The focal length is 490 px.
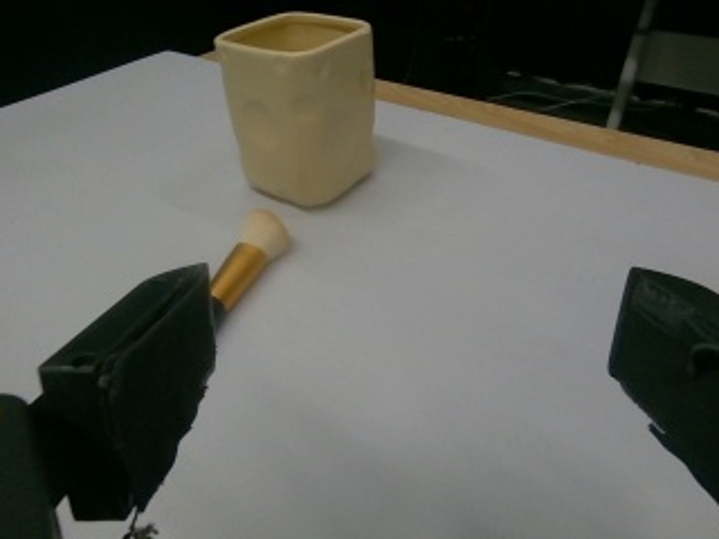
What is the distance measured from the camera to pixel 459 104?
0.53 metres

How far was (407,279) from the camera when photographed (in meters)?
0.29

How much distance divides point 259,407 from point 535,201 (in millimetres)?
240

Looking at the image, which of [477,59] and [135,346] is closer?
[135,346]

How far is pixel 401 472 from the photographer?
0.20 m

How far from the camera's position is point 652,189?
35.4 cm

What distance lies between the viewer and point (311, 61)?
282mm

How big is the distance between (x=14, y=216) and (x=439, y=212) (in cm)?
31.6

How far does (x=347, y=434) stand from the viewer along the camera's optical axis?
219mm

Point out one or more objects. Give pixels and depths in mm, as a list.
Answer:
- brush (250,261): 291 mm
- cup (302,106): 296 mm

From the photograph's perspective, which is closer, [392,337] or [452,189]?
[392,337]

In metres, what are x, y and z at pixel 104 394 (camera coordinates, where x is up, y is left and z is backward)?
(-0.016, 0.032, -0.062)

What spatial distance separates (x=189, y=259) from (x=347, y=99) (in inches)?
5.73

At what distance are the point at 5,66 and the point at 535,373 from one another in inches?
44.35

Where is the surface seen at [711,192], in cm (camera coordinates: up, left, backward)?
(5.6, -25.4, -34.8)

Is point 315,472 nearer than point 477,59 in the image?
Yes

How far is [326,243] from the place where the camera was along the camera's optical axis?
0.32 metres

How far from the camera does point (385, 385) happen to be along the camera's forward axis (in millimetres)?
237
